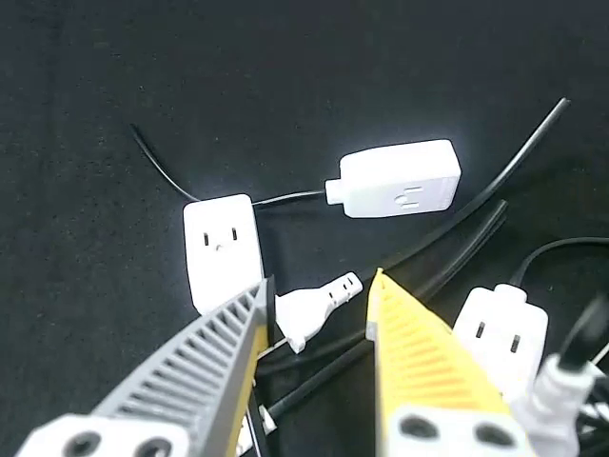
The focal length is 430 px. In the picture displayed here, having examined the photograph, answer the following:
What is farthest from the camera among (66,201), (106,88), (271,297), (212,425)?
(106,88)

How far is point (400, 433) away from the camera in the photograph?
0.063 metres

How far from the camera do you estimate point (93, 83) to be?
254mm

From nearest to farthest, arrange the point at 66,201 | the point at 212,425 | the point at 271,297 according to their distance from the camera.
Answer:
1. the point at 212,425
2. the point at 271,297
3. the point at 66,201

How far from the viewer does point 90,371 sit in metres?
0.172

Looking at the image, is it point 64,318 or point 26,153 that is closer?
point 64,318

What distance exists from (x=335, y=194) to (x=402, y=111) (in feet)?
0.247

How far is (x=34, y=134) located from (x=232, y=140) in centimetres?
10.9

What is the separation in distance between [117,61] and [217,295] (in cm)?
17.6

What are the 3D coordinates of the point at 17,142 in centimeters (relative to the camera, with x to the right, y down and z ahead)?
(-14.9, -4.4, 23.4)

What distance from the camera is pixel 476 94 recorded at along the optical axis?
0.236m

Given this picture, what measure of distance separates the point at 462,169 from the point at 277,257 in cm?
10.1

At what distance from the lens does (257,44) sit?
0.265 metres

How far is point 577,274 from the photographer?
7.20 inches

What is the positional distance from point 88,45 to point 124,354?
0.656 feet

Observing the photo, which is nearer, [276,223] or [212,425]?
[212,425]

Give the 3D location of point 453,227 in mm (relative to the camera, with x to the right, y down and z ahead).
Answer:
(71, 1, 194)

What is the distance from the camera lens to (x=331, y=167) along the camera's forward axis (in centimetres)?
21.6

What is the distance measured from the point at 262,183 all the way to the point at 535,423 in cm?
14.8

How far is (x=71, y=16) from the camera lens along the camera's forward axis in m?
0.287

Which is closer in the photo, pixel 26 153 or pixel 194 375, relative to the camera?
pixel 194 375

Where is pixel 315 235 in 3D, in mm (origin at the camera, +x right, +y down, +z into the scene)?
(10, 5, 197)

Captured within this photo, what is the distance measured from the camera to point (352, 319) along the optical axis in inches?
6.97
